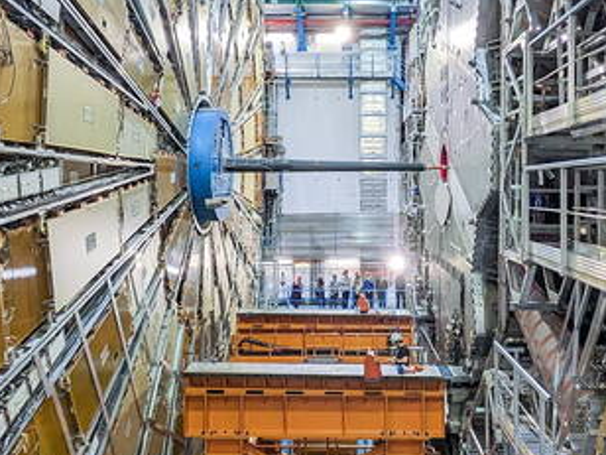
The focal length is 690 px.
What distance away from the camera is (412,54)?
56.0ft

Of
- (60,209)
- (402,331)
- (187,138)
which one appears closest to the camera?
(60,209)

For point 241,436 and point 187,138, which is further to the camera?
point 187,138

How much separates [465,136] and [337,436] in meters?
4.76

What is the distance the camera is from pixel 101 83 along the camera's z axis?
21.1 ft

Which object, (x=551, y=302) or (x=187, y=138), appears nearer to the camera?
(x=551, y=302)

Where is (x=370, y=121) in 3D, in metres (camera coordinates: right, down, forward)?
(2.14, -3.29, 20.95)

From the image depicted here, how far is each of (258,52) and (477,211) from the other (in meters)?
9.97

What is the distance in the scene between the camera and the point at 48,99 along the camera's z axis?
5.06 m

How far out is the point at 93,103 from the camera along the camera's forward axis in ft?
20.1

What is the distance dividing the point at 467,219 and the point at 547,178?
169 centimetres

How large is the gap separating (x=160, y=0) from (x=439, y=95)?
5872 mm

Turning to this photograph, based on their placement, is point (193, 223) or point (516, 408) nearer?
point (516, 408)

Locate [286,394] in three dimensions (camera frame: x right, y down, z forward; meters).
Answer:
(-0.17, 1.94, 8.15)

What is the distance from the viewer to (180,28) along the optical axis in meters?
9.49

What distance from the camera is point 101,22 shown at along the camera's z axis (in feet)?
20.9

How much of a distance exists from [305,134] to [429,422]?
14.0 m

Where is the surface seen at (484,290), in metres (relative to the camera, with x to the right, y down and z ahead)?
(2.57, 0.87, 9.53)

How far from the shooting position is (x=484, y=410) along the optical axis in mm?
9234

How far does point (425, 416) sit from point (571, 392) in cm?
196

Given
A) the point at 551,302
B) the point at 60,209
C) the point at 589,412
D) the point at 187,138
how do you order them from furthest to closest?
the point at 187,138 → the point at 551,302 → the point at 589,412 → the point at 60,209

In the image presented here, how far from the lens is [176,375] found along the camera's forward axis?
30.2 ft

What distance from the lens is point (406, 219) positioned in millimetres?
19513
